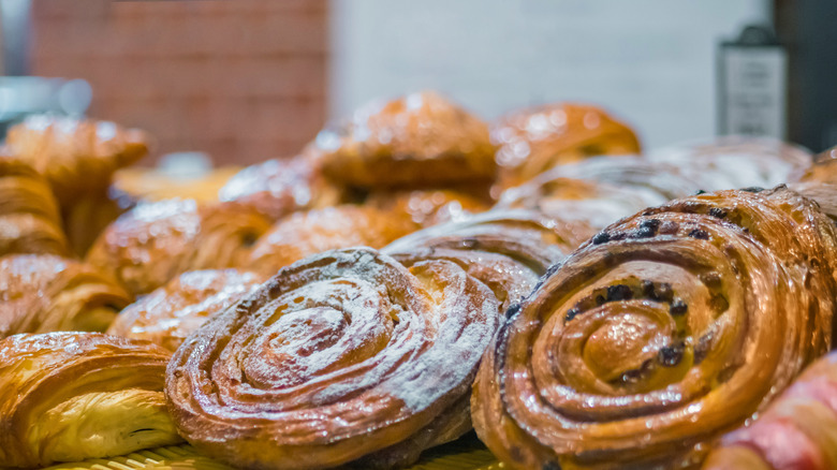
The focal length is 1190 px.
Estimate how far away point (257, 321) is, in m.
0.475
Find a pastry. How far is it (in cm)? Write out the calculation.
Pixel: (409, 146)
Endpoints: (319, 148), (490, 144)
Apparent size = √((490 - 319)² + (148 - 144)²) = 171 px
True size ≈ 10.5 cm
Distance = focal length · true size / apparent size = 1190 · 10.5 / 171 = 73.1 cm
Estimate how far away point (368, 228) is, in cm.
62.6
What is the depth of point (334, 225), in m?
0.628
